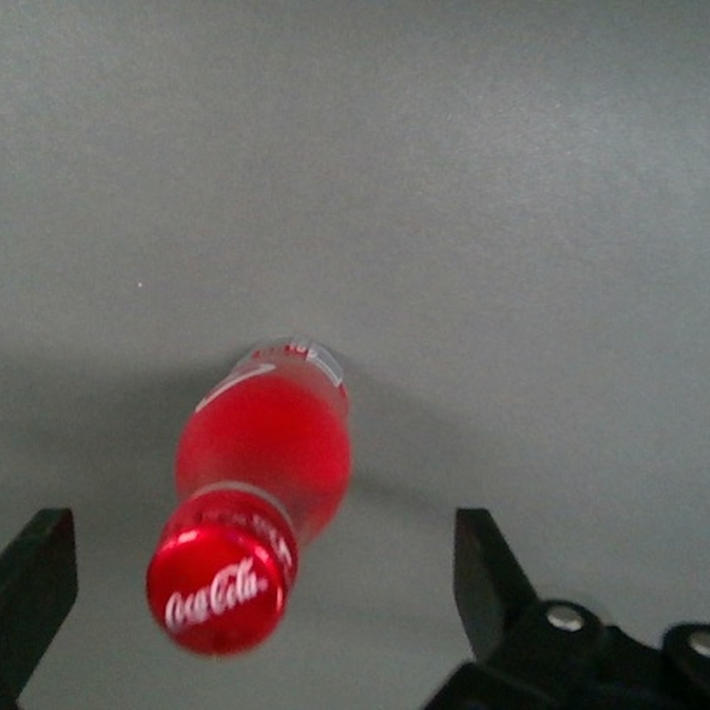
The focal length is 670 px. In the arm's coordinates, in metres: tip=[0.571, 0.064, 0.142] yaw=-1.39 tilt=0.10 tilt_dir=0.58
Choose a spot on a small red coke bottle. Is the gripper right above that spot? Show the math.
Small red coke bottle: pixel (262, 464)
Spot straight below the gripper: (257, 523)
Gap right in the image ≈ 0.002 m
Gap up in the image ≈ 0.014 m
Image right, in the arm's axes = (cos(yaw), sin(yaw)) = (cos(-1.39), sin(-1.39)) = (0.180, -0.984)
Image up, in the arm's axes = (-sin(yaw), cos(yaw)) = (0.984, 0.180)
Move = gap right · image right + gap up · image up = 0.002 · (0.180, -0.984) + 0.014 · (0.984, 0.180) = (0.014, 0.001) m
New position = tip + move = (0.571, 0.064) + (0.014, 0.001) = (0.585, 0.065) m
Length of the move = √(0.014² + 0.001²) = 0.014 m
Lined up (within 0.02 m)? 0.014 < 0.02, so yes
